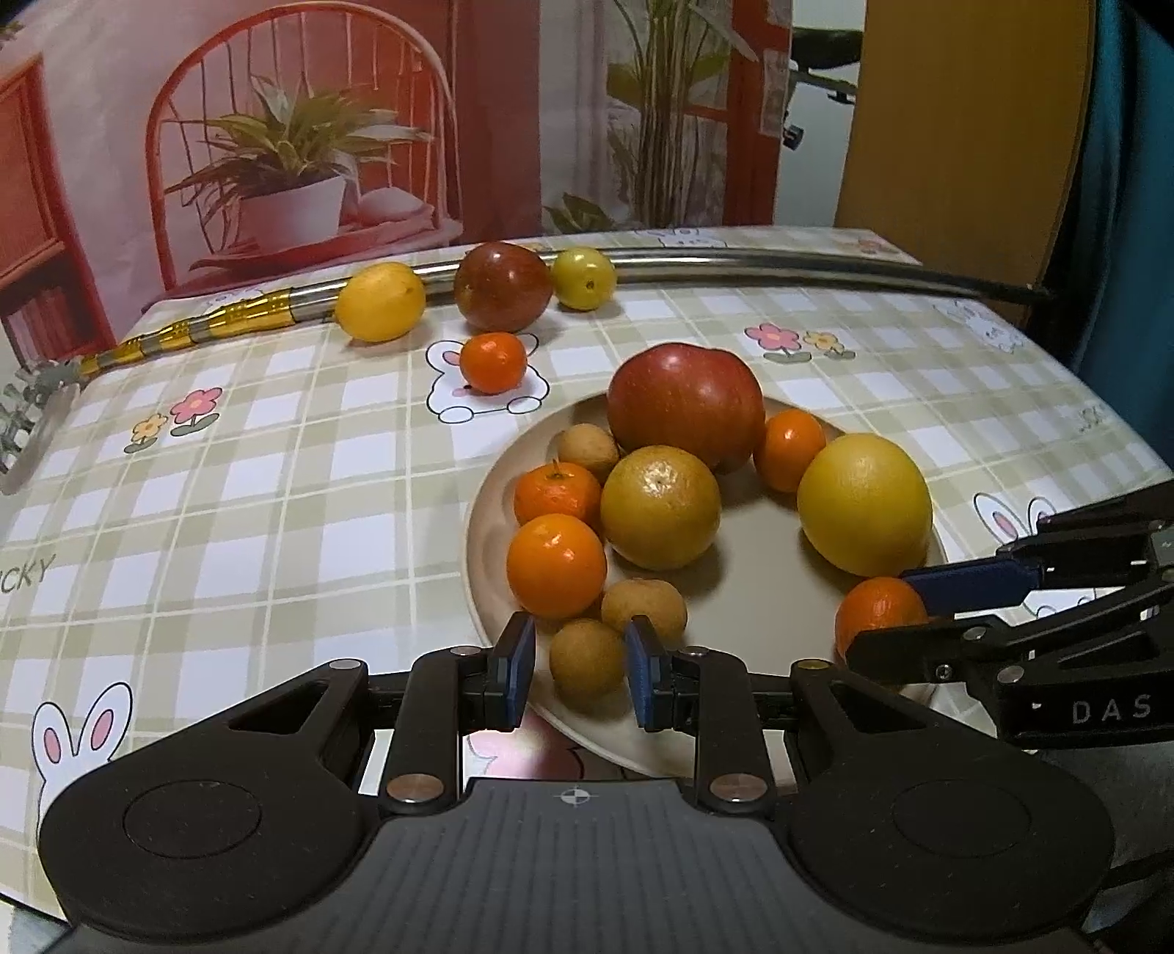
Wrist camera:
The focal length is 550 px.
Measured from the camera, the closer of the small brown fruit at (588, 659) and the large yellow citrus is the small brown fruit.
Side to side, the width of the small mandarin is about 3.8 centimetres.
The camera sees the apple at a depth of 21.3 centimetres.
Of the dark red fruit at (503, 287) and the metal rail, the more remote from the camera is the metal rail.
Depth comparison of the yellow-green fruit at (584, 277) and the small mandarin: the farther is the yellow-green fruit.
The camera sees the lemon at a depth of 32.2 centimetres.
